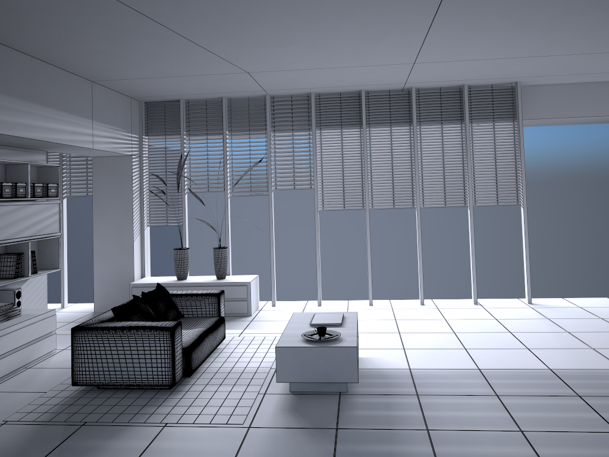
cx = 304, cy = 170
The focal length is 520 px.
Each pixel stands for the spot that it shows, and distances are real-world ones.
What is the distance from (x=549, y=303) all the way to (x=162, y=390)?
17.3 feet

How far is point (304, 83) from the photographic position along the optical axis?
274 inches

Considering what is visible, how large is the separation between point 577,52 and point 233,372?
491 centimetres

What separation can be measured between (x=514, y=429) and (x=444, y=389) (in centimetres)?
77

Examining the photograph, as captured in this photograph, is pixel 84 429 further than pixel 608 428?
Yes

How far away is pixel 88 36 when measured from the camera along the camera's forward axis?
468 centimetres

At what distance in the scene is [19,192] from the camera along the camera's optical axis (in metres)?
5.49

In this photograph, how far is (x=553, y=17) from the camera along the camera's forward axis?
456 centimetres

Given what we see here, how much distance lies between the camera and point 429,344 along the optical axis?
542 cm

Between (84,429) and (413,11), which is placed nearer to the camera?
(84,429)

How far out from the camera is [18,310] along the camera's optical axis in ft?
17.2

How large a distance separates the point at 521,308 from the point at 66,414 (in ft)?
18.0

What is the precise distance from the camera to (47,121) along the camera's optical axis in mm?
5489

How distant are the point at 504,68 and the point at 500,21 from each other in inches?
76.6

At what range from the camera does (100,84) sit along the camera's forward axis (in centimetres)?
665

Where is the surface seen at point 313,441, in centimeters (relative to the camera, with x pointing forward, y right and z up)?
(337, 6, -175)

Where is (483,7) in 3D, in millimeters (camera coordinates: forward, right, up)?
(4249, 1453, 1318)

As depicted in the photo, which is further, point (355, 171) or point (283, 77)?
point (355, 171)

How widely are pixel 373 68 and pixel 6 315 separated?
15.4 feet

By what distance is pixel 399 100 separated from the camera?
7568mm

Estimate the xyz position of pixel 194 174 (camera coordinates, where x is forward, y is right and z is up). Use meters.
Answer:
(7.82, -1.64, -0.07)

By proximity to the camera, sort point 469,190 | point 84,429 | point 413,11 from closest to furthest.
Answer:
point 84,429 → point 413,11 → point 469,190

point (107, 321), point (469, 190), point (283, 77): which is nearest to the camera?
point (107, 321)
